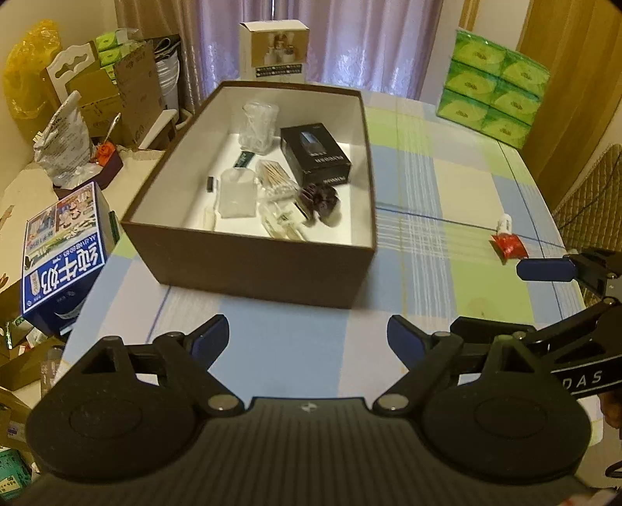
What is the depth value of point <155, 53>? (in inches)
Approx. 40.9 inches.
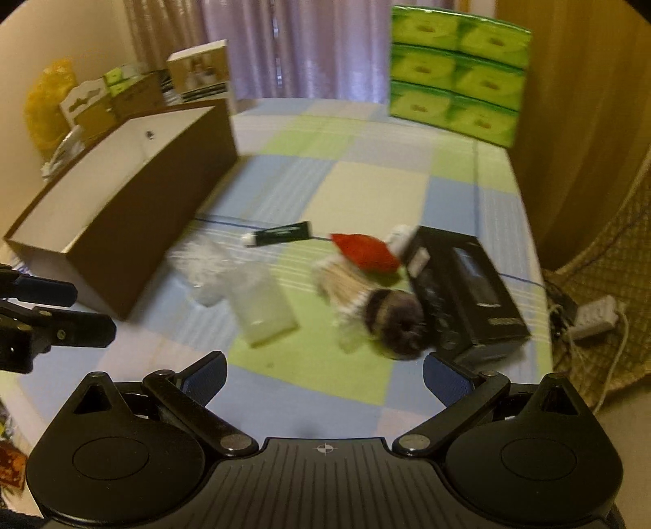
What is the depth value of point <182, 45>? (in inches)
Approx. 49.5 inches.
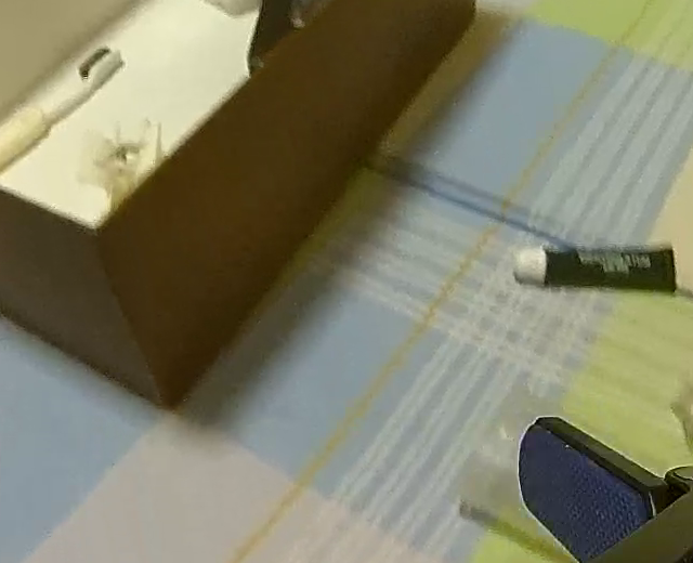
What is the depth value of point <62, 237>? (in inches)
Approx. 10.7 inches.
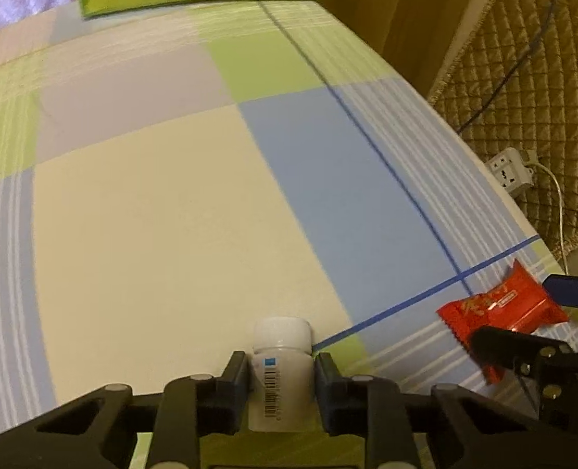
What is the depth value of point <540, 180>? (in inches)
Approx. 22.3 inches.
